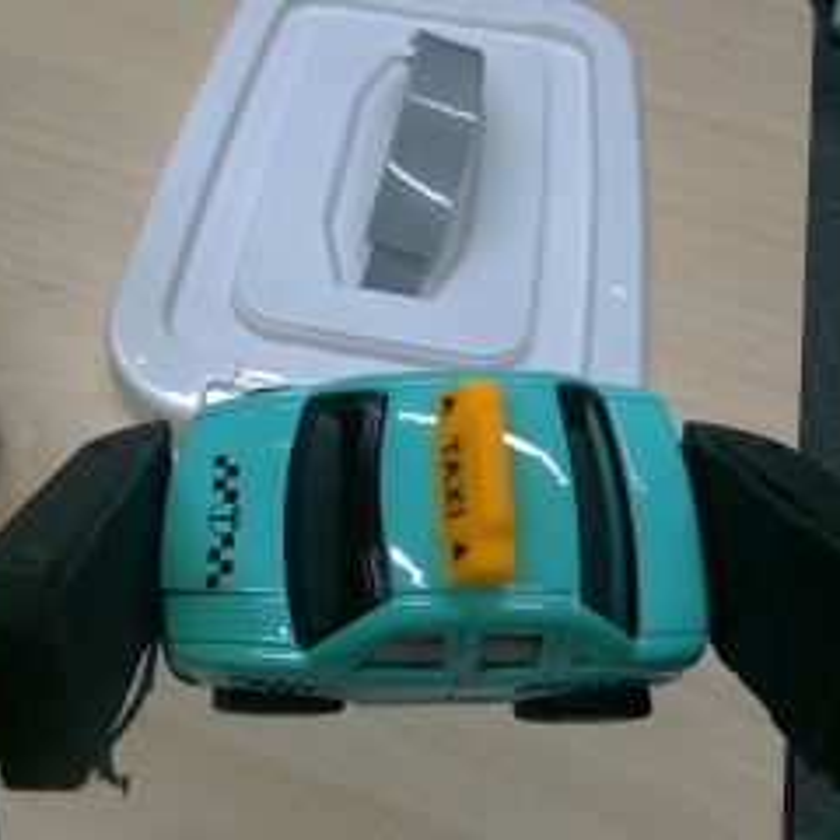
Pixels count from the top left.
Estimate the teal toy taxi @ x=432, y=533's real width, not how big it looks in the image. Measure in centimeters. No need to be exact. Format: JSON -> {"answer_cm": 4}
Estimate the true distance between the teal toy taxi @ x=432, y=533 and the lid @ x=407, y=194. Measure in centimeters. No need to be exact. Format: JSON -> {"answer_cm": 18}
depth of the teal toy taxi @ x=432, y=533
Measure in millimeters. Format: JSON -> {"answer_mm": 77}
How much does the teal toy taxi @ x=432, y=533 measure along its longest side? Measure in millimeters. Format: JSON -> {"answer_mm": 59}
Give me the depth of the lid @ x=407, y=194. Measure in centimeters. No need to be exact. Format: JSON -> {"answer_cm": 24}
